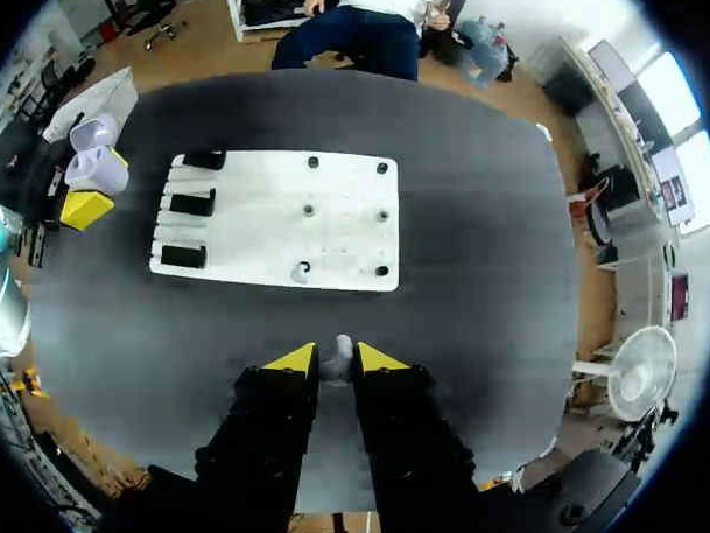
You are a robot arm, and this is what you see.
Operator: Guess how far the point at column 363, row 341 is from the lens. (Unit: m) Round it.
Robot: 0.26 m
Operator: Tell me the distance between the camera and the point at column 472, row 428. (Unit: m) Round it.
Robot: 0.26 m
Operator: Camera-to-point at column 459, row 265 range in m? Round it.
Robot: 0.28 m
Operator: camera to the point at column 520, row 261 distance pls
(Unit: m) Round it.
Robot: 0.30 m
